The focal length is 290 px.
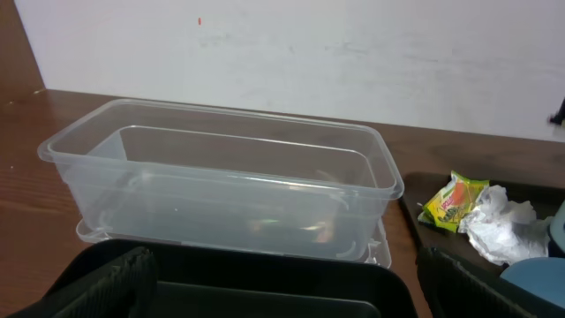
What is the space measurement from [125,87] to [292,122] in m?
0.450

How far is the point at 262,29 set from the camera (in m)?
0.530

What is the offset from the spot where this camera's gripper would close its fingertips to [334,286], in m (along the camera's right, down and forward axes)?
(0.044, 0.078, 0.156)

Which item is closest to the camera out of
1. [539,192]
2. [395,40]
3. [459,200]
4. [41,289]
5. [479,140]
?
[41,289]

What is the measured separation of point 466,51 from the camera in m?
0.529

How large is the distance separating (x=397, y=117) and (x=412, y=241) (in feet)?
1.120

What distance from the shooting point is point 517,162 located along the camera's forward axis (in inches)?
20.55

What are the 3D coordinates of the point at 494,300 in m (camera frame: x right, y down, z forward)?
(0.044, 0.030, 0.060)

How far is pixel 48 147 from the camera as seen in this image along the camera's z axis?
245 millimetres

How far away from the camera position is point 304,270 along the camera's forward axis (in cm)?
24.5

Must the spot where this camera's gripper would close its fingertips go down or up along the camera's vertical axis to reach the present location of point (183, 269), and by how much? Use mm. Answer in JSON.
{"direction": "down", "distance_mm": 63}

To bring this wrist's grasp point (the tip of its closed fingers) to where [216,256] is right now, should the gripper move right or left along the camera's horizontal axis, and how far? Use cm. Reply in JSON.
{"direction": "left", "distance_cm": 5.7}

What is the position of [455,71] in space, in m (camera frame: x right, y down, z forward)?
(0.330, -0.169, 0.548)

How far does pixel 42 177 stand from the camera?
0.372 m

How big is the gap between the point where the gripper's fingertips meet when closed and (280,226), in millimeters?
184

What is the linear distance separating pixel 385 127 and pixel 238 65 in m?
0.325

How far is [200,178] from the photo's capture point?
24.2 cm

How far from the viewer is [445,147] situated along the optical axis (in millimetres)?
547

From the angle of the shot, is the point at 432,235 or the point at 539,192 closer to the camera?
the point at 432,235

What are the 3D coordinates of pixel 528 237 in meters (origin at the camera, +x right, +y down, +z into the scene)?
(0.278, 0.089, 0.324)

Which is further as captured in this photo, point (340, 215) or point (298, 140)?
point (298, 140)

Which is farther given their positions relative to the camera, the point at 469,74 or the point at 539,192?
the point at 469,74

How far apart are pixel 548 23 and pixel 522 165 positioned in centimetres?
25.2

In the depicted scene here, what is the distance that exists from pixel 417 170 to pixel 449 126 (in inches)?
8.42

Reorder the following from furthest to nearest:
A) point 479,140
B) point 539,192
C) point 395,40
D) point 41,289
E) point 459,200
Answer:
point 479,140 > point 395,40 > point 539,192 > point 459,200 > point 41,289

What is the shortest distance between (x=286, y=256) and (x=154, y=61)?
1.659 feet

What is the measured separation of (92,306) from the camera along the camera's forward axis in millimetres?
70
